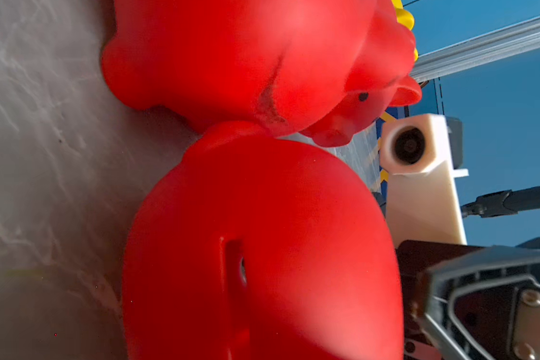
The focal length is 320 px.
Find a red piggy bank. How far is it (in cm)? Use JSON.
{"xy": [260, 33], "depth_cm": 10.3}
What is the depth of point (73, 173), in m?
0.121
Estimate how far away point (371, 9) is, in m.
0.123
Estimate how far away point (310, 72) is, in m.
0.118
